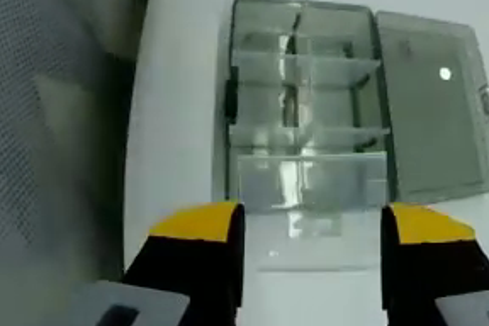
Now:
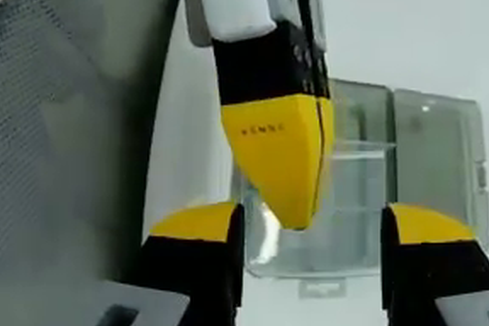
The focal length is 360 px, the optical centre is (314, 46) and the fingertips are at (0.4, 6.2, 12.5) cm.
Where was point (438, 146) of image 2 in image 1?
[433, 72]
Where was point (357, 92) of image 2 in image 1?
[339, 17]
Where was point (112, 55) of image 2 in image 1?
[91, 1]
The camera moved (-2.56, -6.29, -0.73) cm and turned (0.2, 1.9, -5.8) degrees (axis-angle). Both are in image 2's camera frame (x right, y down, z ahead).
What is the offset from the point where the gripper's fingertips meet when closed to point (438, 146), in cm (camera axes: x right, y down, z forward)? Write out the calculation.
In image 1: (433, 72)
Lens distortion: too large to triangulate
Estimated depth ≈ 32.8 cm
Right of the camera ≈ 12.2 cm
Down from the camera ≈ 9.8 cm
Offset = (right, down, depth) - fingertips = (12.2, 9.8, 32.8) - (0.4, 6.2, 12.5) = (11.8, 3.6, 20.3) cm
If I closed now, would that point be between the fingertips? no
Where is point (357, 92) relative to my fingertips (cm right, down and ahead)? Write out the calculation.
In image 1: (339, 17)
Lens distortion: small
With the camera's turn undone = (339, 17) rotated by (-0.2, -1.9, 5.8) degrees = (330, 20)
Disparity in y = 20 - 92 = -72 px
Pixels from centre = 20 - 46 = -26 px
Depth = (focal length * move down - pixels from centre * move ahead) / disparity = (360 * (-6.29) - (-26) * (-0.73)) / (-72) = (-2264.4 - 18.98) / (-72) = -2283.38 / (-72) = 31.7 cm
Right of the camera = (x - centre x) * depth / focal length = (357 - 314) * 31.7 / 360 = 3.8 cm
Down from the camera = (y - centre y) * depth / focal length = (92 - 46) * 31.7 / 360 = 4.1 cm
Offset = (right, down, depth) - fingertips = (3.8, 4.1, 31.7) - (0.4, 6.2, 12.5) = (3.4, -2.1, 19.2) cm
If I closed now, would that point be between the fingertips? no
